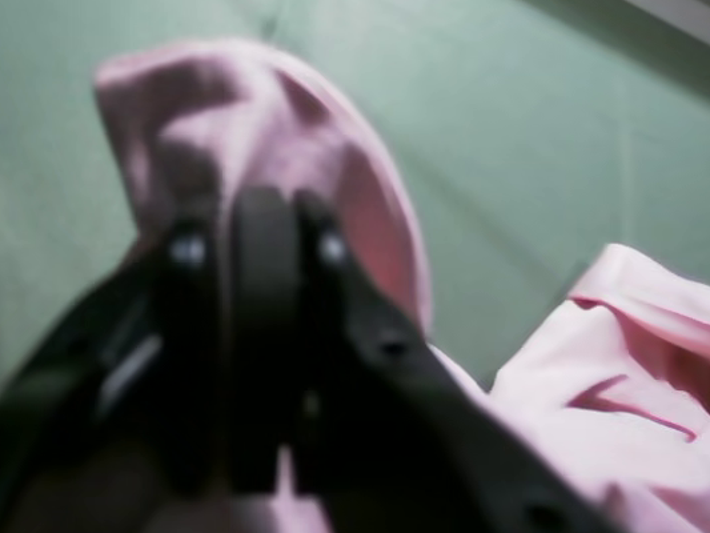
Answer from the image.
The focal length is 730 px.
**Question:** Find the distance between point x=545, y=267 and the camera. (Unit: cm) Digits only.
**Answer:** 41.5

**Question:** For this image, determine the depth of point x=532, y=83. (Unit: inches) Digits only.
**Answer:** 20.0

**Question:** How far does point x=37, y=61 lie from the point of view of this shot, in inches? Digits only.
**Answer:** 13.5

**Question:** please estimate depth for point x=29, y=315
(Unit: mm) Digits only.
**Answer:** 274

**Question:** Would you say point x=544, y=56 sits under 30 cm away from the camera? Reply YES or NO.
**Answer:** NO

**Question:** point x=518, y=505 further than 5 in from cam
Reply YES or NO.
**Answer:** NO

